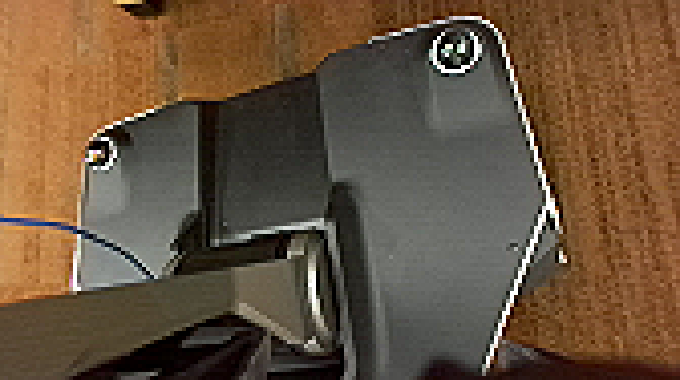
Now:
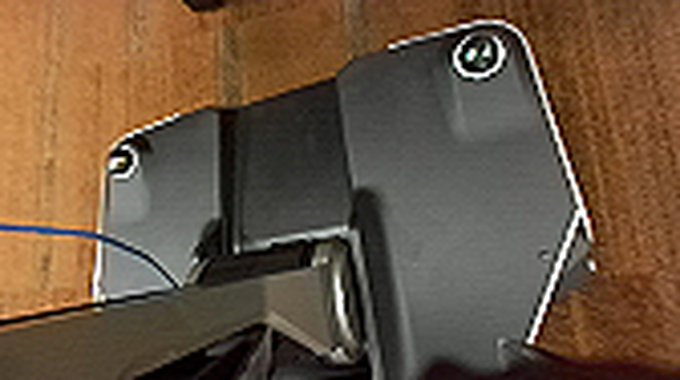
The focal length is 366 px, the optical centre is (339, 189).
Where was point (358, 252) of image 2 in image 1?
[334, 244]
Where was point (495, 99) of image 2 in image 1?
[470, 94]
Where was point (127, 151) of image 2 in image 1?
[106, 143]
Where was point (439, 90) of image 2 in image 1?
[415, 86]
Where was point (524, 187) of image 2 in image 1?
[495, 181]
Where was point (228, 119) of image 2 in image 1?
[208, 111]
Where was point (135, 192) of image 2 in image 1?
[114, 184]
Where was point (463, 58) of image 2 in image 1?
[439, 54]
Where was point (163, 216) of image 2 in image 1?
[142, 208]
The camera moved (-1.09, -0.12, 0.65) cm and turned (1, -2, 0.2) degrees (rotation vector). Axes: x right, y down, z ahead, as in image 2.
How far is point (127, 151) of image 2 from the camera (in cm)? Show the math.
In image 1: (106, 143)
Lens distortion: small
Without the rotation = (106, 143) rotated by (-1, 2, -0.2) degrees = (124, 151)
Disparity in x = 124 − 127 = -3 px, too small to triangulate
Depth ≈ 56.1 cm
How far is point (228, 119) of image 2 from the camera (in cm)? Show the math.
In image 1: (208, 111)
Lens distortion: small
Without the rotation = (208, 111) rotated by (-1, 2, -0.2) degrees = (222, 119)
Disparity in x = 222 − 228 = -6 px, too small to triangulate
Depth ≈ 55.5 cm
